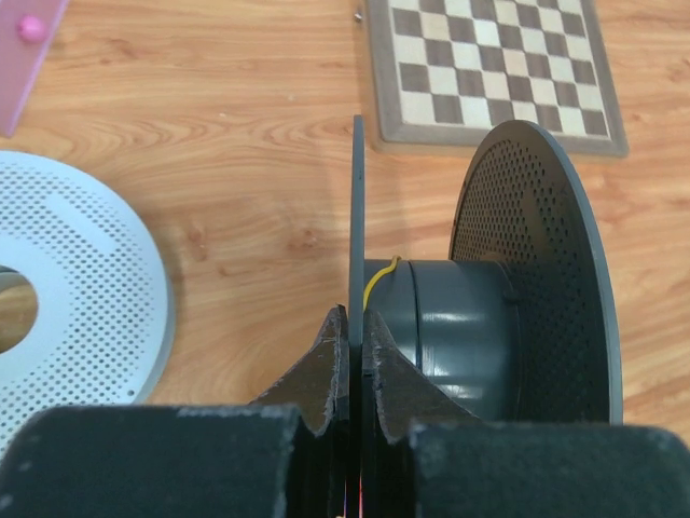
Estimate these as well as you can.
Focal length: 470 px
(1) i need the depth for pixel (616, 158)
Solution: 492mm
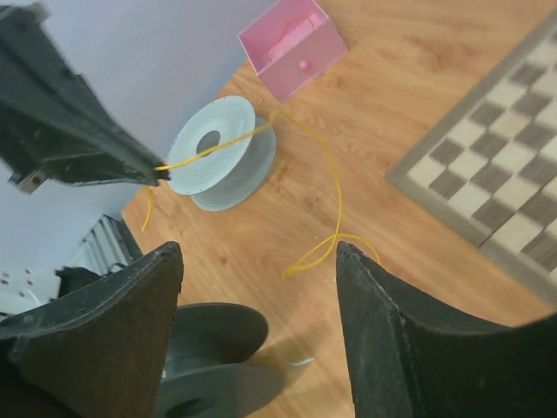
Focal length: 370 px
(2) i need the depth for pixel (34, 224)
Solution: 779mm
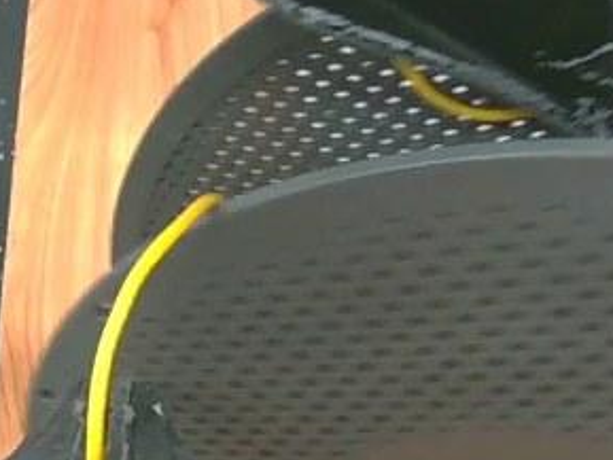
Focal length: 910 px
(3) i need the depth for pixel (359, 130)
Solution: 188mm
